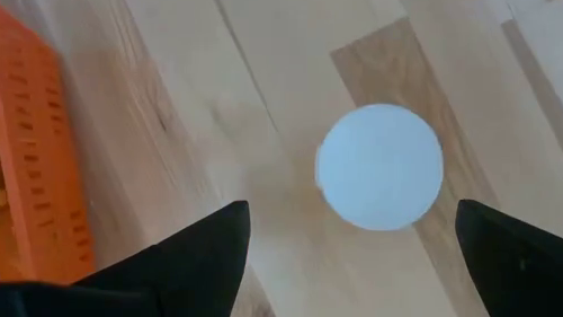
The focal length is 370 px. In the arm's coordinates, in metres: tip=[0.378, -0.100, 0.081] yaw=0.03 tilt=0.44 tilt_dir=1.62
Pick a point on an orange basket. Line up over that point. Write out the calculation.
Orange basket: pixel (21, 195)
Where the gripper would land: (353, 213)
Error right in the picture ≈ -0.128 m
Error up in the picture ≈ 0.006 m
Picture right, in the arm's axes = (cos(yaw), sin(yaw)) = (cos(0.03), sin(0.03)) = (1.000, 0.030)
Picture up, in the arm's axes = (-sin(yaw), cos(yaw)) = (-0.030, 1.000)
Move = error right · picture right + error up · picture up = -0.128 · (1.000, 0.030) + 0.006 · (-0.030, 1.000) = (-0.128, 0.002) m
Goal = tip + move = (0.378, -0.100) + (-0.128, 0.002) = (0.250, -0.098) m
Distance to move = √((-0.128)² + 0.002²) = 0.128 m
Lined up already (within 0.02 m)? 0.128 ≥ 0.02, so no
